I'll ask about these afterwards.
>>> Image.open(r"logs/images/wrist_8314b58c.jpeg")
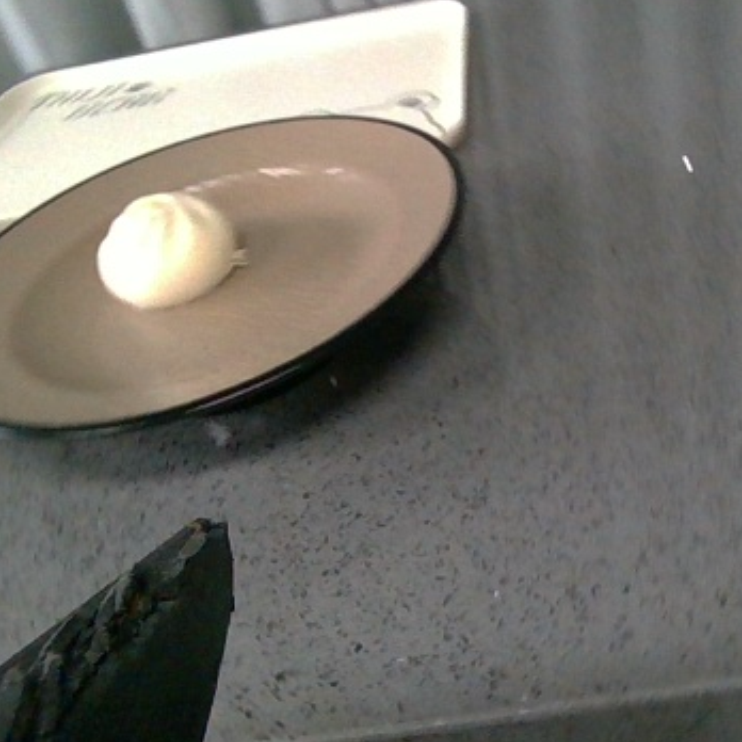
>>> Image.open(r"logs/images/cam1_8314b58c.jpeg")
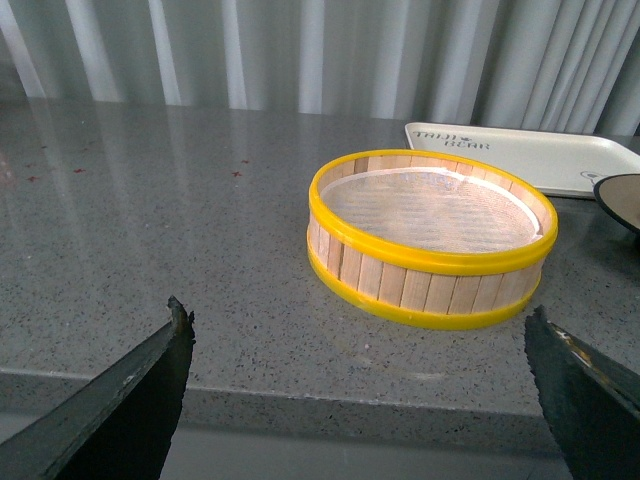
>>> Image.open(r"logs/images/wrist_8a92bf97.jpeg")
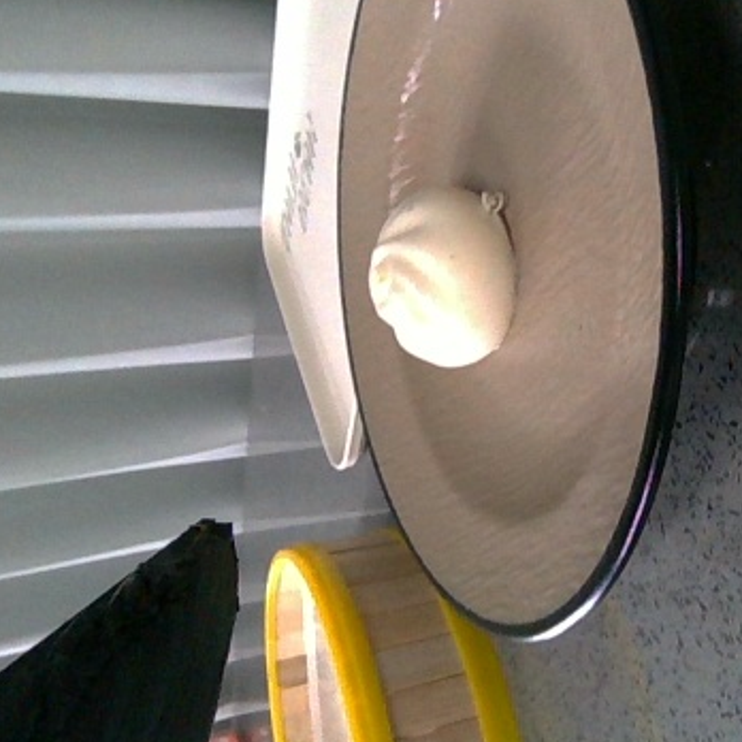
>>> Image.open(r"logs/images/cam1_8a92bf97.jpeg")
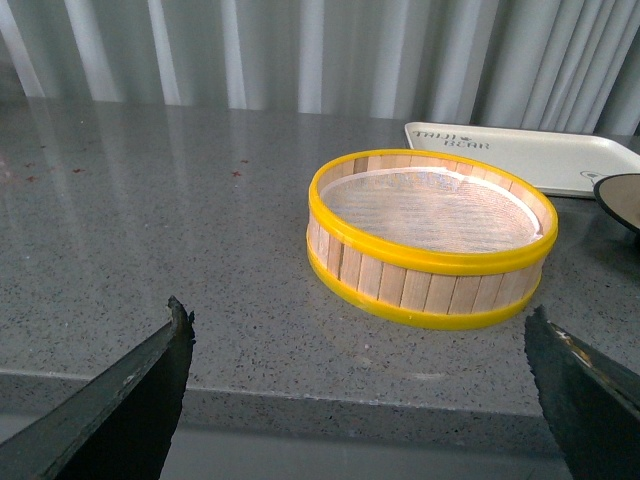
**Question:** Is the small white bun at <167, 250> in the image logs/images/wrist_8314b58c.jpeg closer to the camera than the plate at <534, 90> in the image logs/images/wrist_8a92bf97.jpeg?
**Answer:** No

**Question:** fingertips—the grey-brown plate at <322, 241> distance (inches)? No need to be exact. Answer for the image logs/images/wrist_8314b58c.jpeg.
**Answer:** Approx. 12 inches

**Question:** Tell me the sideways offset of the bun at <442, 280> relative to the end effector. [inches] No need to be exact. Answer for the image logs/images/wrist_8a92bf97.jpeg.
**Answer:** Left 1 inch

